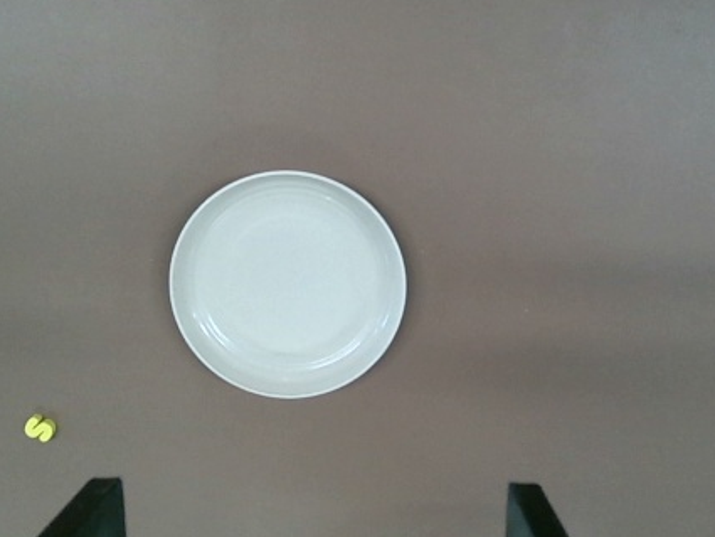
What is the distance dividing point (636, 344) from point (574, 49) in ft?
0.88

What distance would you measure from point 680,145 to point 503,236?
16.9 cm

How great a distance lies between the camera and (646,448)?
61.9 cm

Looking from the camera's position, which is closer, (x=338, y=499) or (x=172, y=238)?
(x=172, y=238)

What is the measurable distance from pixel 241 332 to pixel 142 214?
133 mm

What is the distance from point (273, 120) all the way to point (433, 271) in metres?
0.19

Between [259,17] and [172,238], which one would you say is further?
[172,238]

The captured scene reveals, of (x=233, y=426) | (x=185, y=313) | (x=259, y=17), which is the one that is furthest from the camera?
(x=233, y=426)

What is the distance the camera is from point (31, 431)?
596 mm

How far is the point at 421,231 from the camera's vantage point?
1.858 ft

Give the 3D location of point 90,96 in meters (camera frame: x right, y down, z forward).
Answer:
(-0.220, -0.141, 0.533)

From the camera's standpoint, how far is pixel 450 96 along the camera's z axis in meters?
0.54

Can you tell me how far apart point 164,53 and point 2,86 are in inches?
5.36

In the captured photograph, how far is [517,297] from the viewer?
581 millimetres

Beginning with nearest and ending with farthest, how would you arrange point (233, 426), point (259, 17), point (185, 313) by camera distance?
1. point (259, 17)
2. point (185, 313)
3. point (233, 426)

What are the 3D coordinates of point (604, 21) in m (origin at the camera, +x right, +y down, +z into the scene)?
(0.203, -0.203, 0.527)

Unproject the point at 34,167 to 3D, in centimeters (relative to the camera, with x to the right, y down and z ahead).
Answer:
(-27.2, -8.5, 54.6)

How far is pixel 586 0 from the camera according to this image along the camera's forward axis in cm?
52.3

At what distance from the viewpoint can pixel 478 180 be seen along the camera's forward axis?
1.826 feet

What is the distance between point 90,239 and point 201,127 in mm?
138

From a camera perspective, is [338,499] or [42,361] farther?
[338,499]

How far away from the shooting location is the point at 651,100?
543 millimetres

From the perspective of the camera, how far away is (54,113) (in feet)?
1.76
